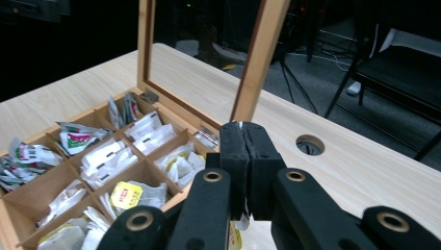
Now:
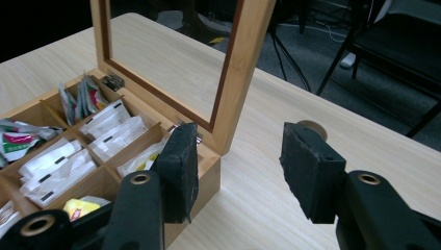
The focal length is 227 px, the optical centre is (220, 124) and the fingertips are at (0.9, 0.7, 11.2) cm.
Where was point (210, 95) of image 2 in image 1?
[225, 111]
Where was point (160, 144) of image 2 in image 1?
[187, 145]
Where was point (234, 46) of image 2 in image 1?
[247, 70]
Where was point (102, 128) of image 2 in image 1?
[140, 132]
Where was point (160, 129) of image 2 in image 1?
[187, 134]
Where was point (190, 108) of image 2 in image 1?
[212, 118]
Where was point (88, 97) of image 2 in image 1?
[131, 108]
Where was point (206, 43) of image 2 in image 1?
[221, 69]
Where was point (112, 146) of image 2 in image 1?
[149, 146]
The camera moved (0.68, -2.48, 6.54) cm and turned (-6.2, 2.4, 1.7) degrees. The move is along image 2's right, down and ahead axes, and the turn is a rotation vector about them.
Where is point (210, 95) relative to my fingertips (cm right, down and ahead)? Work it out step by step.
Same point in image 1: (225, 111)
Lens distortion: small
With the camera's turn undone = (225, 111) rotated by (6.2, -2.4, -1.7) degrees = (215, 86)
Parallax in y = 86 − 95 = -9 px, too small to triangulate
Depth by eye ≈ 22.5 cm
Right of the camera = (x − centre x) × depth ÷ focal length = (210 − 220) × 22.5 ÷ 227 = -1.0 cm
Down from the camera = (y − centre y) × depth ÷ focal length = (95 − 124) × 22.5 ÷ 227 = -2.9 cm
Offset = (right, down, depth) − fingertips = (-1.0, -2.9, 22.5) − (0.9, 0.7, 11.2) = (-1.9, -3.6, 11.3) cm
Is that point where the fingertips would close? no
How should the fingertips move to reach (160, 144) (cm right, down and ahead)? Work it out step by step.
Same point in image 1: (187, 145)
Lens distortion: small
With the camera's turn undone = (187, 145) rotated by (6.2, -2.4, -1.7) degrees = (178, 122)
Parallax in y = 122 − 144 = -22 px
Pixels from centre = 122 − 124 = -2 px
Depth = (focal length × move down − pixels from centre × move ahead) ÷ parallax = (227 × (-2.48) − (-2) × 6.54) ÷ (-22) = (-562.96 − (-13.08)) ÷ (-22) = -549.88 ÷ (-22) = 25.0 cm
Right of the camera = (x − centre x) × depth ÷ focal length = (160 − 220) × 25.0 ÷ 227 = -6.6 cm
Down from the camera = (y − centre y) × depth ÷ focal length = (144 − 124) × 25.0 ÷ 227 = 2.2 cm
Offset = (right, down, depth) − fingertips = (-6.6, 2.2, 25.0) − (0.9, 0.7, 11.2) = (-7.5, 1.5, 13.8) cm
Is that point where the fingertips would close? no
